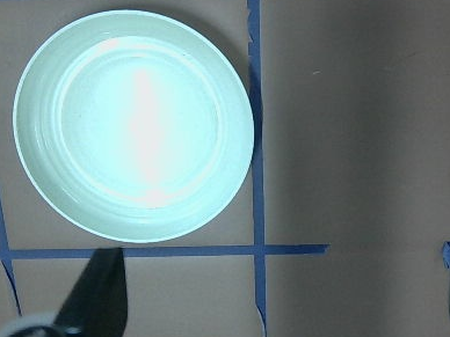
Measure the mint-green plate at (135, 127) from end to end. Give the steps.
Physical size ≈ 19.8 cm
Endpoints: (47, 40), (218, 211)
Size in pixels = √((218 - 47)² + (211 - 40)²) = 242 px
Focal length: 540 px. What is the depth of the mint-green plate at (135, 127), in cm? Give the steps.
Depth = focal length · physical size / size in pixels = 540 · 19.8 / 242 = 44.2 cm
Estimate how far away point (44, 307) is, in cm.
52.3
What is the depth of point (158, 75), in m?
0.451
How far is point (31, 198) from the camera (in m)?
0.491
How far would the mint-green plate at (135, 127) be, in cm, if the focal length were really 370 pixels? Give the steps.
Depth = focal length · physical size / size in pixels = 370 · 19.8 / 242 = 30.3 cm
